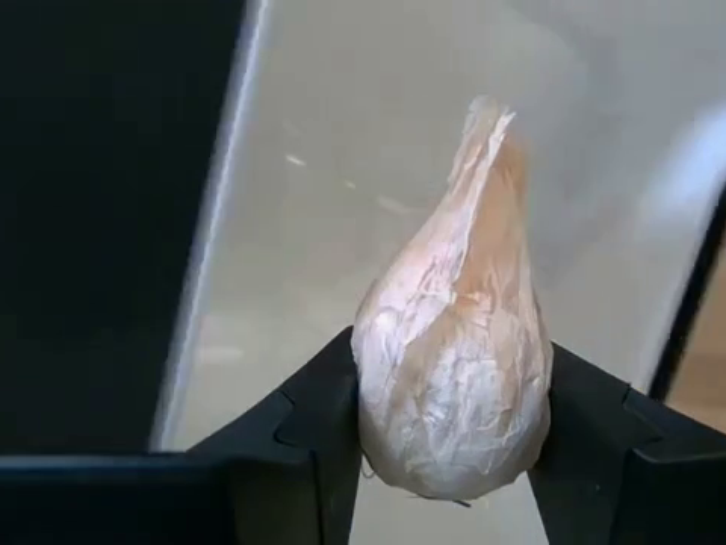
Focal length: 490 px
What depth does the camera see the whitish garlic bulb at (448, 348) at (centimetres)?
7.6 centimetres.
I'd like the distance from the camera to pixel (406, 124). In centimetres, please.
17.5 centimetres.
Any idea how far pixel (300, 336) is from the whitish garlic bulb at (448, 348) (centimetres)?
11.2 centimetres.
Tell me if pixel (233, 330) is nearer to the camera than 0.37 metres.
Yes.
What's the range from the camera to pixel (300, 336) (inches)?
7.1 inches.
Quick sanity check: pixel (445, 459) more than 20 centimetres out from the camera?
No.
